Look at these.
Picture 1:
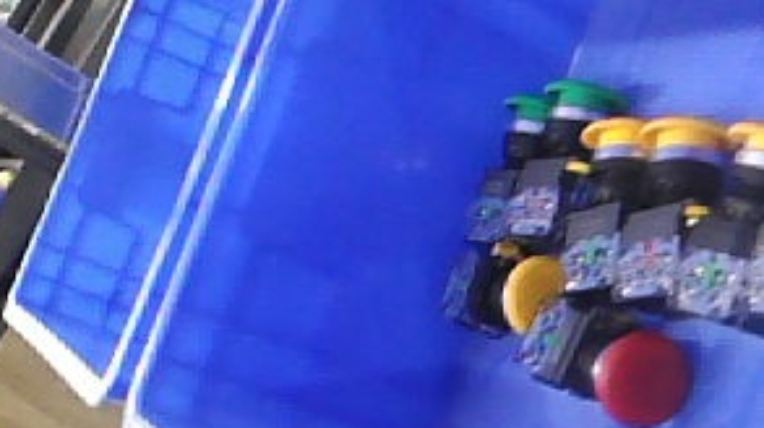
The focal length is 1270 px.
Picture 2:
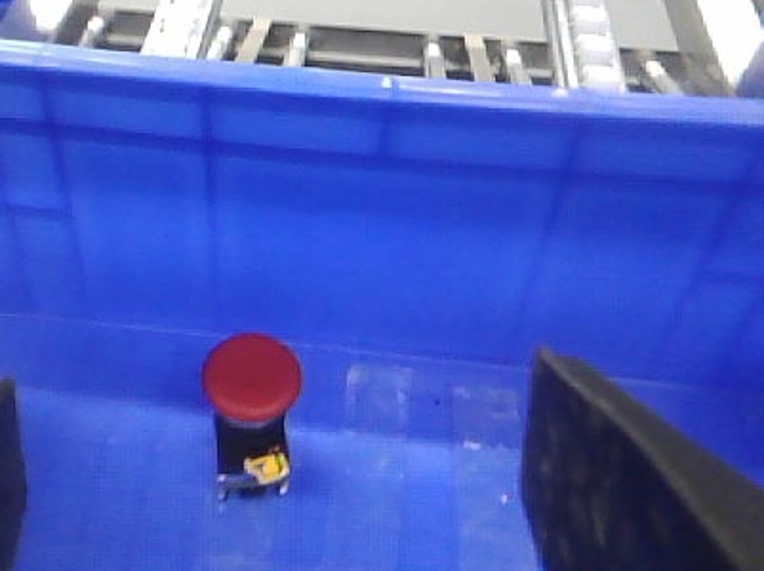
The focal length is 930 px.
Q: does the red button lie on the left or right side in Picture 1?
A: right
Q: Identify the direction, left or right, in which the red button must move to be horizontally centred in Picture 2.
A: right
